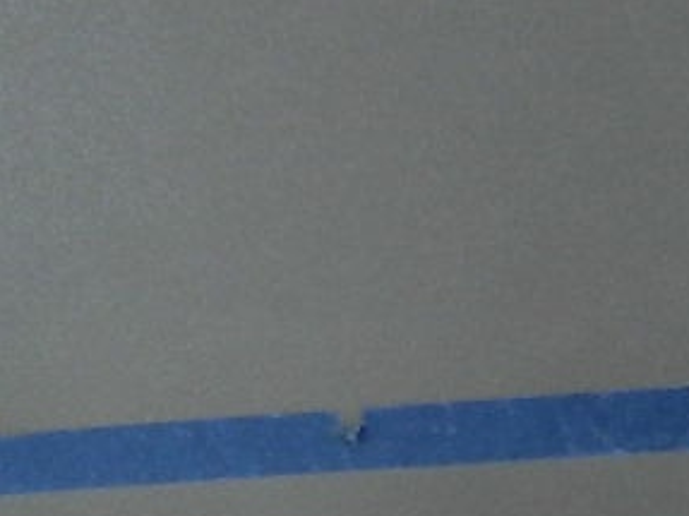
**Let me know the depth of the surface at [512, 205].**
About 6.9 inches

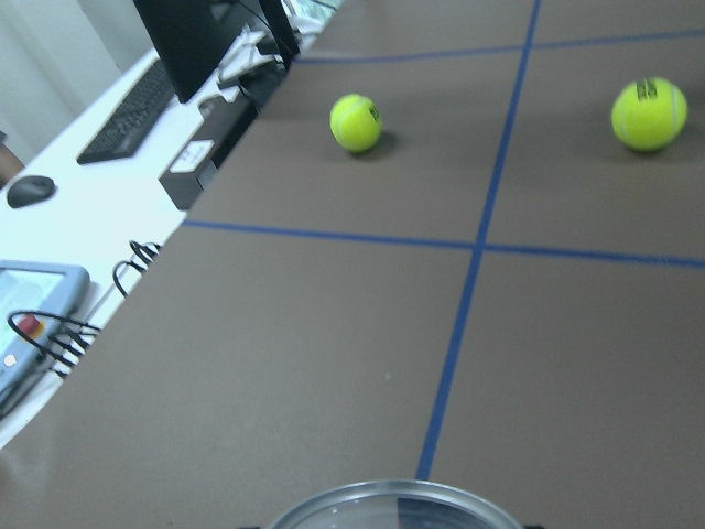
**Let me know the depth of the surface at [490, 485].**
About 14.4 inches

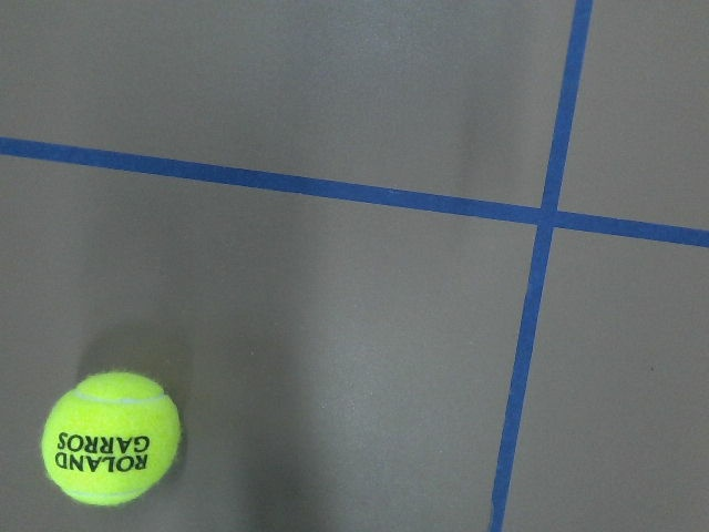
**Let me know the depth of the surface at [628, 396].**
About 12.6 inches

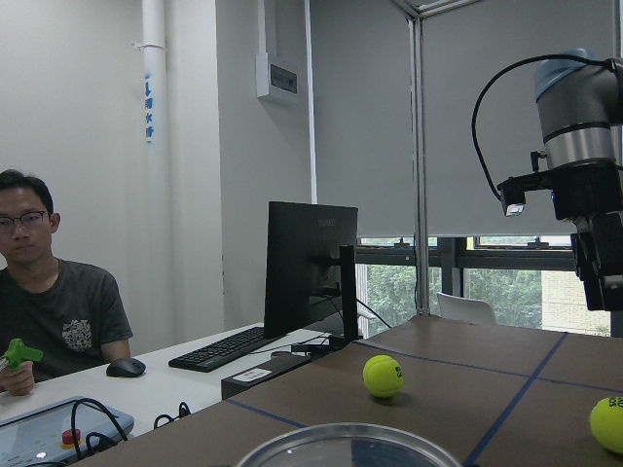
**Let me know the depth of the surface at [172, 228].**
About 101.9 inches

